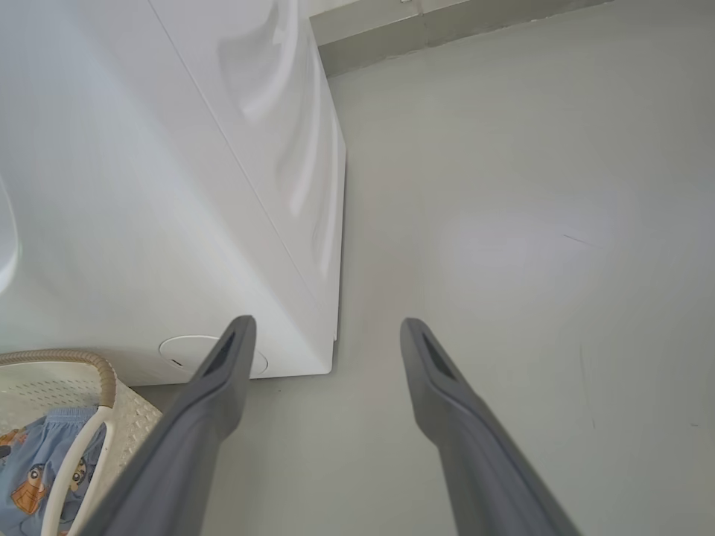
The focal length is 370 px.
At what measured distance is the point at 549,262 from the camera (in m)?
0.388

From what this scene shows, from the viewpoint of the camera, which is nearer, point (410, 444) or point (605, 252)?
point (410, 444)

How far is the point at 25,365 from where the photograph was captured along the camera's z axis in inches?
13.18

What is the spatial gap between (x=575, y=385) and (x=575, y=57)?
54.7 cm

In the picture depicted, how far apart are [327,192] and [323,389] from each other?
22.1cm

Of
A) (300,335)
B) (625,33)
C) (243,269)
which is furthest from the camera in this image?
(625,33)

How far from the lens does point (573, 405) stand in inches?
11.80

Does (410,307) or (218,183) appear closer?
(218,183)

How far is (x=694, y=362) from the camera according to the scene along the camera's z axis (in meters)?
0.299

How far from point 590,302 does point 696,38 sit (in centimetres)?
50.8

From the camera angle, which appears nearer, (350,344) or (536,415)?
(536,415)

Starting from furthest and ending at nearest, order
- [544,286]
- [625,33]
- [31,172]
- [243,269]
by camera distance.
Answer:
[625,33]
[544,286]
[243,269]
[31,172]

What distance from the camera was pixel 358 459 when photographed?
0.310m

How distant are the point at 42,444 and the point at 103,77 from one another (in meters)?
0.376

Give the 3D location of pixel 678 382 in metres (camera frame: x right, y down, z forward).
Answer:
(0.242, 0.087, 0.293)

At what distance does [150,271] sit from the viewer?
8.91 inches

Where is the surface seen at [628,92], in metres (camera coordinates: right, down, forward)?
(0.365, -0.237, 0.519)

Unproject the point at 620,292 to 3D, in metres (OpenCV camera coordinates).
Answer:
(0.236, 0.022, 0.351)

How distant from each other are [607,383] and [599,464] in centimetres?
6.4

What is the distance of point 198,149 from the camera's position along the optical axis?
0.179 meters

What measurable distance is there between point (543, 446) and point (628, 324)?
13.2 cm

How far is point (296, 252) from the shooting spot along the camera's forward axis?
0.300 metres

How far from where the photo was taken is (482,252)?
16.43 inches
